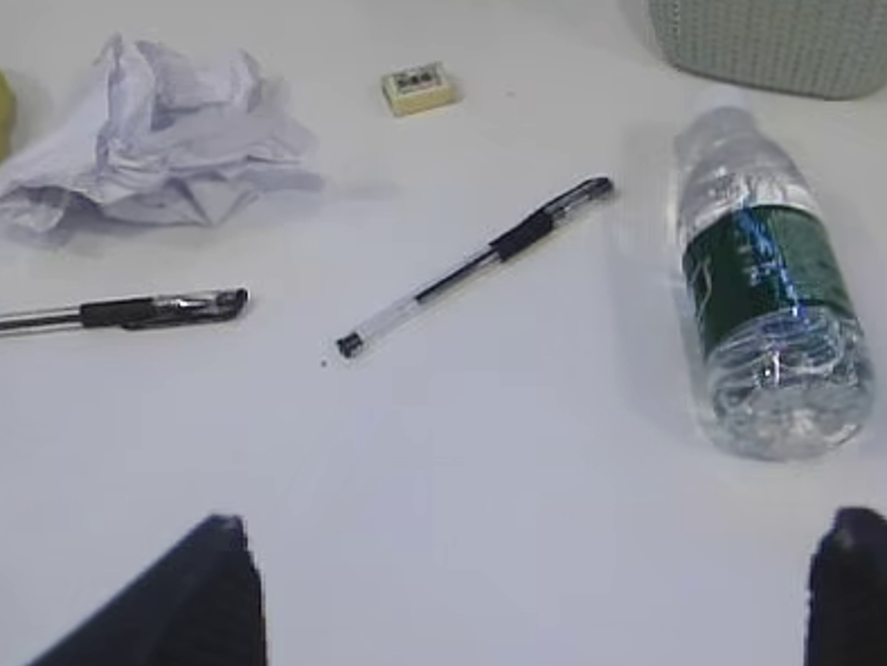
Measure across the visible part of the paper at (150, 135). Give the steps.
Physical size ≈ 8.7 cm
Edge pixels: (145, 44), (155, 224)
Size in pixels = √((155 - 145)² + (224 - 44)²) = 180 px
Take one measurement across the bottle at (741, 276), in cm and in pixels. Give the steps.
Physical size ≈ 5.5 cm
Edge pixels: (688, 285), (834, 261)
Size in pixels = √((834 - 688)² + (285 - 261)²) = 148 px
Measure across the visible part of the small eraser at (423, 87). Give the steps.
Physical size ≈ 3.3 cm
Edge pixels: (387, 97), (451, 81)
Size in pixels = √((451 - 387)² + (97 - 81)²) = 66 px
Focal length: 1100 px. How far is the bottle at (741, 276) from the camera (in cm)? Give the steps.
Distance from the camera = focal length · physical size / size in pixels = 1100 · 5.5 / 148 = 40.9 cm
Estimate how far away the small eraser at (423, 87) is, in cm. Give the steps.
Distance from the camera = focal length · physical size / size in pixels = 1100 · 3.3 / 66 = 55.0 cm
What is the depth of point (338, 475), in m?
0.415
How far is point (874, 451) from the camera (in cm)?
41.9
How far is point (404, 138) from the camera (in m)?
0.541
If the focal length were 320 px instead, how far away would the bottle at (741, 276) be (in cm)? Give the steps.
Distance from the camera = focal length · physical size / size in pixels = 320 · 5.5 / 148 = 11.9 cm
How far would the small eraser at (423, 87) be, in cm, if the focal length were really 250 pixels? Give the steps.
Distance from the camera = focal length · physical size / size in pixels = 250 · 3.3 / 66 = 12.5 cm
